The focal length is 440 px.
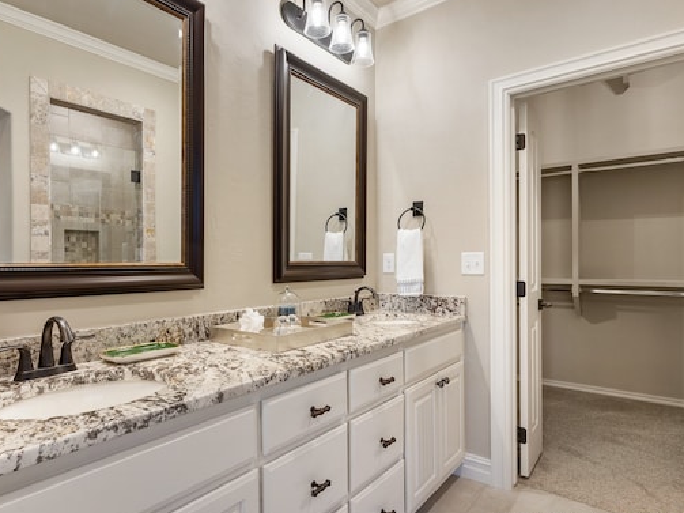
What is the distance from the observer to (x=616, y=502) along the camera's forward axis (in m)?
2.21

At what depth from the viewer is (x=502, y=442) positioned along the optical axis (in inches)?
92.4

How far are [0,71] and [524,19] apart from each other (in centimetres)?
230

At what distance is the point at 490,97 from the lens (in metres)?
2.36

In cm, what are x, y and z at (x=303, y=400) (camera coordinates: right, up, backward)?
(-12, -43, -131)

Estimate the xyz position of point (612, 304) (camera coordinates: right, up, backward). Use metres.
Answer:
(2.24, -0.39, -3.86)

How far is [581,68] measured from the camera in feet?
6.99

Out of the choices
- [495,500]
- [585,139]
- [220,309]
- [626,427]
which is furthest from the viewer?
[585,139]

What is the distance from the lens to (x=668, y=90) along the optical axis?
349cm

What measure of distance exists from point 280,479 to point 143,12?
63.0 inches

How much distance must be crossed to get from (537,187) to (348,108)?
1200mm

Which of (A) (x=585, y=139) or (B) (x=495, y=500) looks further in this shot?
(A) (x=585, y=139)

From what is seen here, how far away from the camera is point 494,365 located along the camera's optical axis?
2376 mm

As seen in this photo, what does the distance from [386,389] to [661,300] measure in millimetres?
3009

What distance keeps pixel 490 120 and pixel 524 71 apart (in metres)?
0.27

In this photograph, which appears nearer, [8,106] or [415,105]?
[8,106]

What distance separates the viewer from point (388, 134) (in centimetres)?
272

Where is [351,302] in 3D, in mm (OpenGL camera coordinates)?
(47, -256, -2464)

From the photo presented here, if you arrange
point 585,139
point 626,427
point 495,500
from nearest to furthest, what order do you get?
1. point 495,500
2. point 626,427
3. point 585,139

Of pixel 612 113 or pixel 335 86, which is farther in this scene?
pixel 612 113

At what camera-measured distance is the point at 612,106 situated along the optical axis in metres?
3.70

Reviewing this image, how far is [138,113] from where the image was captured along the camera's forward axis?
1.48 metres

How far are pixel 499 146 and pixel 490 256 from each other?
573 millimetres
